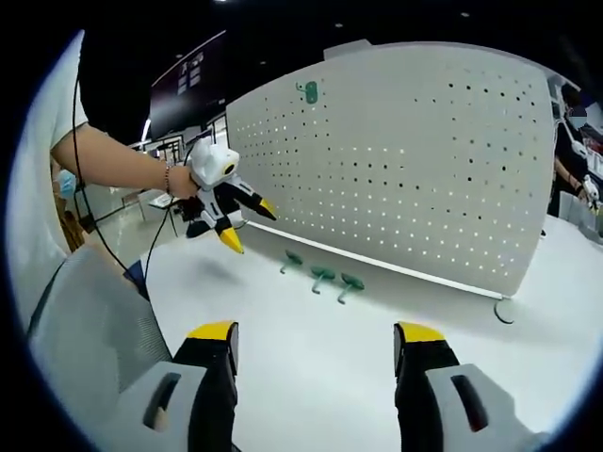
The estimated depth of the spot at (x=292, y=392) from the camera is 15.8 cm.
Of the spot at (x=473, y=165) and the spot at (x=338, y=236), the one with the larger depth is the spot at (x=338, y=236).
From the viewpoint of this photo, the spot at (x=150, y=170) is 26.1 cm away.
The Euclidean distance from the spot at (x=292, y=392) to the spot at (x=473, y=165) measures 34.9 cm.
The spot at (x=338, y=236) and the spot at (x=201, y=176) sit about 27.8 cm from each other.
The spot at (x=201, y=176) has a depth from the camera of 28.5 cm.
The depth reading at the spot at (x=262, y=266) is 38.4 cm.
